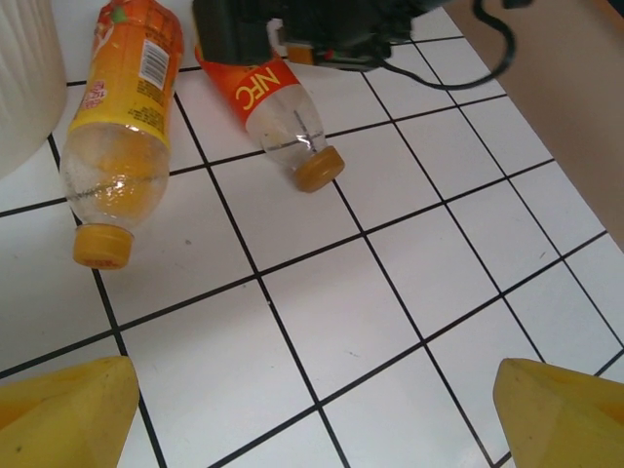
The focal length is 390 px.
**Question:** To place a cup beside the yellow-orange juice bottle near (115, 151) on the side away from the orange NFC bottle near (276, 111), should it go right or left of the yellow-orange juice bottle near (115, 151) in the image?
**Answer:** left

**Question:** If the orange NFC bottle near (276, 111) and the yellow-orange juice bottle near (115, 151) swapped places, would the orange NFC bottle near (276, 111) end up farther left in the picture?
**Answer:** yes

